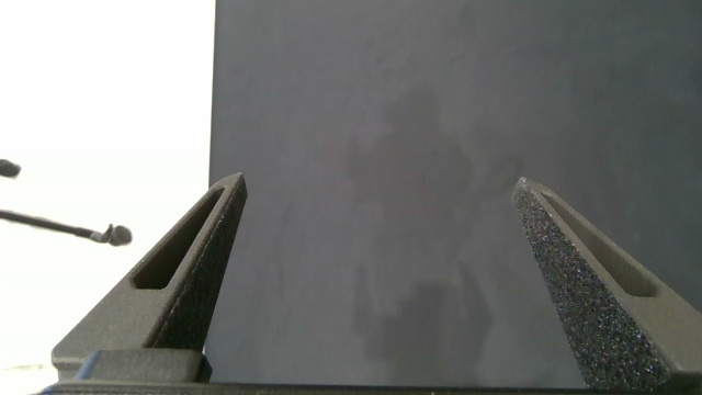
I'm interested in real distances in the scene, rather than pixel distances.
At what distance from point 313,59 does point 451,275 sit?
0.966 ft

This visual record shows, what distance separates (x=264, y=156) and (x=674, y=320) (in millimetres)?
391

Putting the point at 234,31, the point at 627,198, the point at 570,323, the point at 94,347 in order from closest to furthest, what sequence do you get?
the point at 94,347
the point at 570,323
the point at 627,198
the point at 234,31

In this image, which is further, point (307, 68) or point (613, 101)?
point (307, 68)

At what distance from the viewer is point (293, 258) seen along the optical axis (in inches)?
15.25

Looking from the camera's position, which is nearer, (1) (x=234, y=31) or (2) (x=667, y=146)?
(2) (x=667, y=146)

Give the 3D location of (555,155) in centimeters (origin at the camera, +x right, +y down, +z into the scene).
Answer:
(20.2, -4.1, 34.9)

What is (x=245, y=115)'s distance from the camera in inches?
17.12

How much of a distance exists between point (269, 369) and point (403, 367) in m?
0.140

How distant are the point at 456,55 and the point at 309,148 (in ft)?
0.634

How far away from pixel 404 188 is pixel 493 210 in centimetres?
9.1

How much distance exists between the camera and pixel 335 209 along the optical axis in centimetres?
38.7

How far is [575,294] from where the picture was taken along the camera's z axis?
0.297ft

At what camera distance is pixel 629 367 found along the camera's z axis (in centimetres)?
7.2

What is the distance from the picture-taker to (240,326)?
38.7cm

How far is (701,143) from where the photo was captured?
32.3 centimetres

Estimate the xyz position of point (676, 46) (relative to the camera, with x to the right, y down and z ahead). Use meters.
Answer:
(0.317, -0.147, 0.345)

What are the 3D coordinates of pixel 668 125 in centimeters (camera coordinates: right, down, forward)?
(29.9, -6.7, 33.2)

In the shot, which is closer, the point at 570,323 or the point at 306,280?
the point at 570,323

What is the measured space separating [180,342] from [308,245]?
12.27 inches

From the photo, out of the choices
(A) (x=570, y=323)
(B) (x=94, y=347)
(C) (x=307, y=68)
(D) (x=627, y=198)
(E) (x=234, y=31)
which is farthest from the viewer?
(E) (x=234, y=31)

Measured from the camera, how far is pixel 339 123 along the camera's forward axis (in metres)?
0.406

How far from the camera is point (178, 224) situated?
0.093 m
